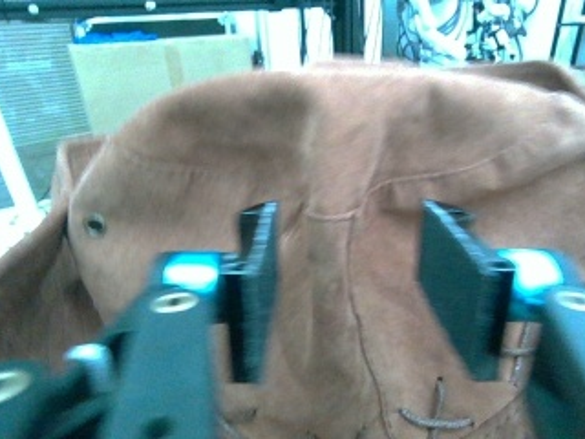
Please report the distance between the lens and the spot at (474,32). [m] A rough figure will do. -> 2.78 meters
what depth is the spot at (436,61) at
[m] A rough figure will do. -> 2.71 meters
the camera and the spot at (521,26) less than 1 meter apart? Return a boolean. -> false
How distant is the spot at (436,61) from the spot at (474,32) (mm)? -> 406 millimeters
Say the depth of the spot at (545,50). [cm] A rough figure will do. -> 283 centimeters
